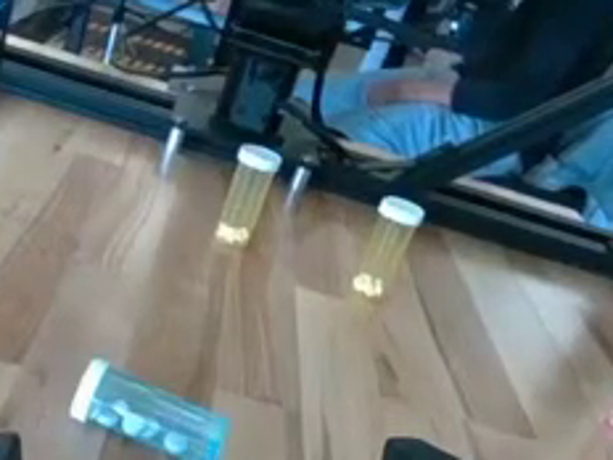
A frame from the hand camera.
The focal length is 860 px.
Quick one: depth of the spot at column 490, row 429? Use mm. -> 466mm
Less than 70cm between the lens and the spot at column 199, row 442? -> yes
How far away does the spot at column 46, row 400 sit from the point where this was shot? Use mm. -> 348mm
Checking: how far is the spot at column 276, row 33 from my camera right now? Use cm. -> 68.8cm
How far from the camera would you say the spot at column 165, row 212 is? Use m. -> 0.579m
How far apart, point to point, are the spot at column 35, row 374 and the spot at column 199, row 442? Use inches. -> 3.1in
